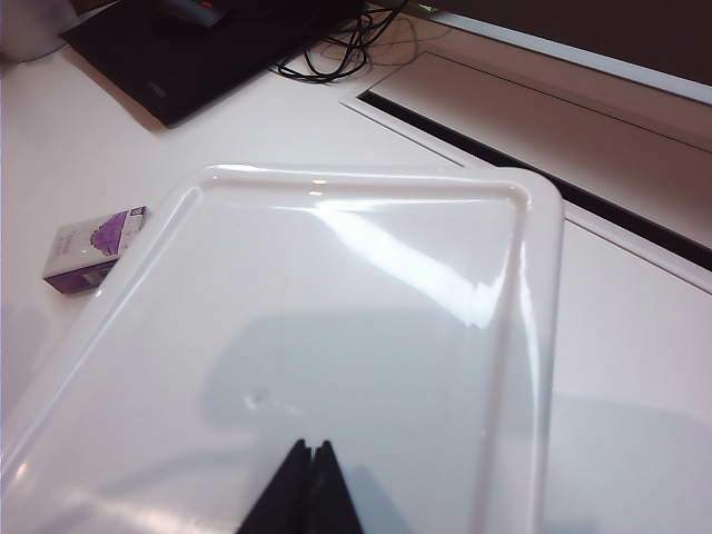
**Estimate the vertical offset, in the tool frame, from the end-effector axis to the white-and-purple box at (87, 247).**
Down by 10.9 cm.

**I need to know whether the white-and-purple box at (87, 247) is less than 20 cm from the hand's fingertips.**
No.

